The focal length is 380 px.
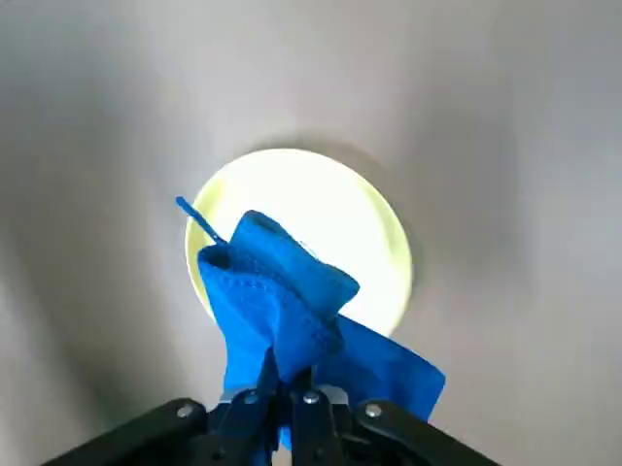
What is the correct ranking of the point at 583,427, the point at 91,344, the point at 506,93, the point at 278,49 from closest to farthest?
the point at 506,93 → the point at 278,49 → the point at 583,427 → the point at 91,344

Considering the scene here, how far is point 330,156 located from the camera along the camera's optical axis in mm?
277

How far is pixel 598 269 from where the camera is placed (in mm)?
259

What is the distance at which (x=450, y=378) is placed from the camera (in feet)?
1.024

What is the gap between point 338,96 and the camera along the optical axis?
0.263 meters

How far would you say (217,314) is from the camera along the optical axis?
14.2 cm

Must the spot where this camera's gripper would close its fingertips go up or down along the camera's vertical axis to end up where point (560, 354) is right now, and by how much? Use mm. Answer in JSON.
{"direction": "down", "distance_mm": 37}

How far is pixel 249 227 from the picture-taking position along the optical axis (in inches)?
5.70

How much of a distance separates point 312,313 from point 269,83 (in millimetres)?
198

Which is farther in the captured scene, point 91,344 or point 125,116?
point 91,344

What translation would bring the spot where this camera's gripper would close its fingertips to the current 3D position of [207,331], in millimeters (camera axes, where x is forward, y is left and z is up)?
(200, 91, -37)

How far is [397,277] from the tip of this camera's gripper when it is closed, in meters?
0.151

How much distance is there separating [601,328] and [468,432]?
0.453 ft

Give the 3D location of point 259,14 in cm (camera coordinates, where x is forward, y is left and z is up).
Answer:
(25.8, 3.6, 15.3)

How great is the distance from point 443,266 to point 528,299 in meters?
0.066

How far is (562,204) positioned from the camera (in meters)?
0.251

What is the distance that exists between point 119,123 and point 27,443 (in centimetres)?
44.5

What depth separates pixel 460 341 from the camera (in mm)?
300

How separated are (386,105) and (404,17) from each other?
54 mm

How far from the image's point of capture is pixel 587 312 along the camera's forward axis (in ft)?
0.885

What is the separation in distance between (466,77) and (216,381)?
342mm

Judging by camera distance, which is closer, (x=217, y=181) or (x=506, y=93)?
(x=506, y=93)

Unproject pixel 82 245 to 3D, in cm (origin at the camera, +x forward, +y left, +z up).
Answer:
(35.8, 22.1, -1.0)

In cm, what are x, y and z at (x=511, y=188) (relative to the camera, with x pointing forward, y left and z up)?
(25.6, -13.6, 3.1)

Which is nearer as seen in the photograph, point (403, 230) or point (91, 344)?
point (403, 230)

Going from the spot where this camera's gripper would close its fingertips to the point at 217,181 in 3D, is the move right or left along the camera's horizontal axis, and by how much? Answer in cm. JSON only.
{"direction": "left", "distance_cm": 6.7}

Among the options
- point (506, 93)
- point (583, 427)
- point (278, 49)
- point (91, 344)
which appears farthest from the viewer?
point (91, 344)
